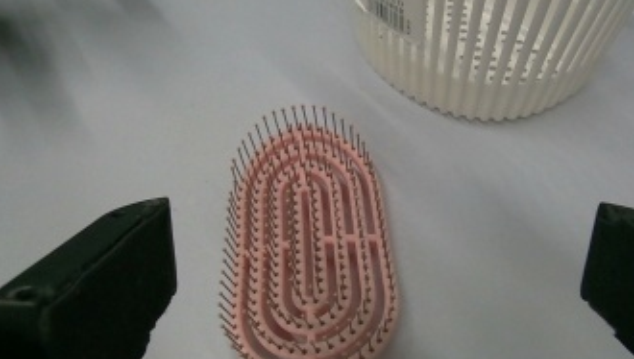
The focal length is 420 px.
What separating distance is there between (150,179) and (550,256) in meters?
0.203

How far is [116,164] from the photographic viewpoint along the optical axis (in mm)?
242

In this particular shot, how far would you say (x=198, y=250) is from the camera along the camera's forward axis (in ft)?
0.668

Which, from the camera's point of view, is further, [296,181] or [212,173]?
[212,173]

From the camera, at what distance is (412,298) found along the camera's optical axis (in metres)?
0.176

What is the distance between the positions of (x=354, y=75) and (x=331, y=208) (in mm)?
99

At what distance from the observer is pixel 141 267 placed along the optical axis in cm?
7.6

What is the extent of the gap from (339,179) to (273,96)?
0.079 m

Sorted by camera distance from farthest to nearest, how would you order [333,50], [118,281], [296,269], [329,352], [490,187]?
[333,50]
[490,187]
[296,269]
[329,352]
[118,281]

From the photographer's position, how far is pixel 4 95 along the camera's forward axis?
0.291 metres

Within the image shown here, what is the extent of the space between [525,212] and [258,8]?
0.227 m

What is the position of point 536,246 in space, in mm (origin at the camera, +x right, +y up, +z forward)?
(98, -30, 180)

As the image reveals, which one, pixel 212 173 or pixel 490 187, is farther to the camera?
pixel 212 173

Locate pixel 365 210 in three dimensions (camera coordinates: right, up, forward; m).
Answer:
(0.024, -0.015, 0.199)

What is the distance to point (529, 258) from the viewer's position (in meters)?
0.178

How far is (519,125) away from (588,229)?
6.4 centimetres

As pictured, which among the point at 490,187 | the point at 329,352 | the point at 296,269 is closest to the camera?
the point at 329,352

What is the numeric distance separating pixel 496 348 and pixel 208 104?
0.661 feet

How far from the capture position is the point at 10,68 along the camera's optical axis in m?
0.307

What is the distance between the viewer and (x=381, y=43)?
21.9 cm

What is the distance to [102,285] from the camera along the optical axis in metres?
0.066

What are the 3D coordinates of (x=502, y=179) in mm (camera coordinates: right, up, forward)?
(91, 0, 201)
